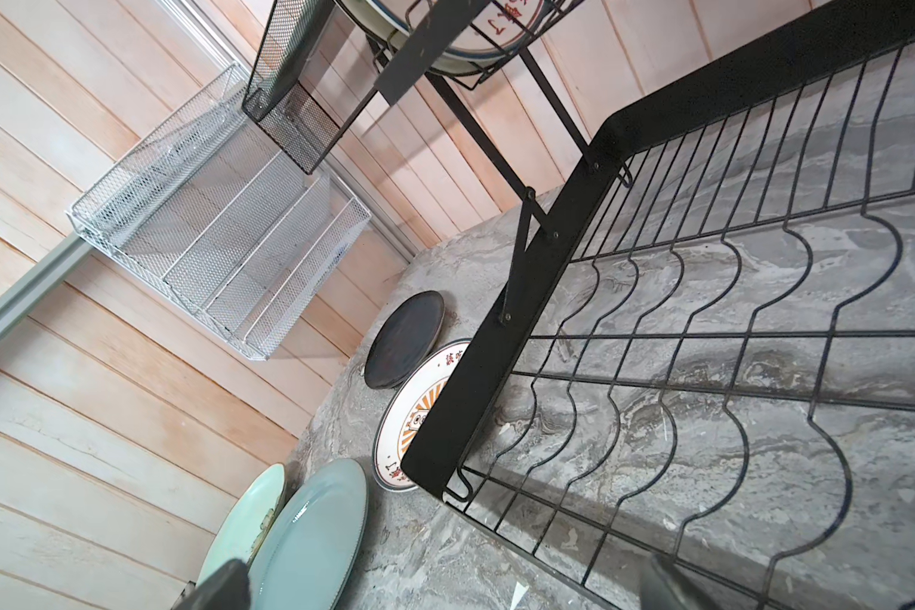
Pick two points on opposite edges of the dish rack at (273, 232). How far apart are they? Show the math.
Real size ≈ 28.6 cm
Edge pixels: (159, 291), (294, 163)
Apparent size = √((294 - 159)² + (291 - 163)²) = 186 px
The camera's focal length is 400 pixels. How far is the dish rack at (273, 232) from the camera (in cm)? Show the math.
Depth = focal length · real size / apparent size = 400 · 28.6 / 186 = 61.5 cm
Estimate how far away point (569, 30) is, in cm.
46.0
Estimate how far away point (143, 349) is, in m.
0.66
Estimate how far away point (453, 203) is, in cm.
76.3
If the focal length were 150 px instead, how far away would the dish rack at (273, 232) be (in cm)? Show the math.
Depth = focal length · real size / apparent size = 150 · 28.6 / 186 = 23.1 cm
